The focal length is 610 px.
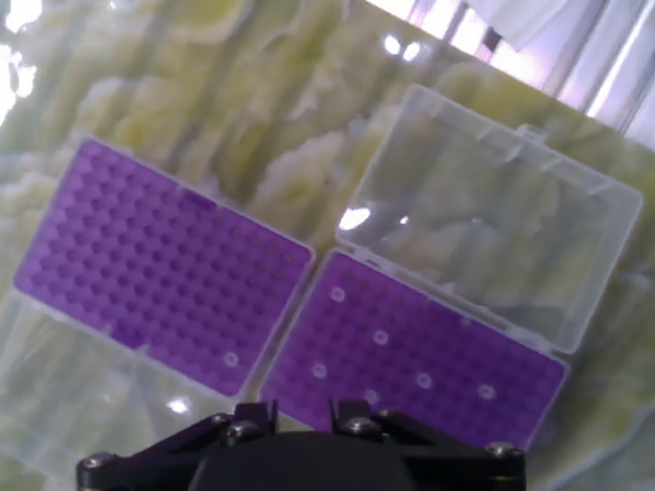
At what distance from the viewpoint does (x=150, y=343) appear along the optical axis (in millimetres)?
286

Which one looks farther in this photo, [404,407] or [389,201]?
[389,201]

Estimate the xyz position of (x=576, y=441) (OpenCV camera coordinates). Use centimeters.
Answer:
(13.0, 10.3, 32.9)

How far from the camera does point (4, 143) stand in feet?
1.074

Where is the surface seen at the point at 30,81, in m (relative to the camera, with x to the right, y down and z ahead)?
(-0.158, -0.088, 0.325)

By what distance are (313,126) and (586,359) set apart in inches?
7.40

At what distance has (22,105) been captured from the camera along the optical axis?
0.326 m

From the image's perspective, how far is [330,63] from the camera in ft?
1.058

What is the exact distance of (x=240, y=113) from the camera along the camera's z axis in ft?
1.065

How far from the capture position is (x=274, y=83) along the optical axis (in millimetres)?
323

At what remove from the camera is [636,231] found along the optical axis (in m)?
0.323

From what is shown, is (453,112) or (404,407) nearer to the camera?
(404,407)

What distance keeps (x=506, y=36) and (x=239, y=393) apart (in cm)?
22.5

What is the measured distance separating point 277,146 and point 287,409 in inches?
5.31

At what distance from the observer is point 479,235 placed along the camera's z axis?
325 mm

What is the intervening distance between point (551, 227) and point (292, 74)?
0.157 meters

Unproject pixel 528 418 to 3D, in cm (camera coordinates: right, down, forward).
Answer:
(9.0, 7.7, 28.1)

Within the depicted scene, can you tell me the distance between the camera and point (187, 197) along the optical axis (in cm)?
28.4

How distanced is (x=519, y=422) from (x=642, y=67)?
19.2 centimetres

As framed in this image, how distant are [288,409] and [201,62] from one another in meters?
0.184
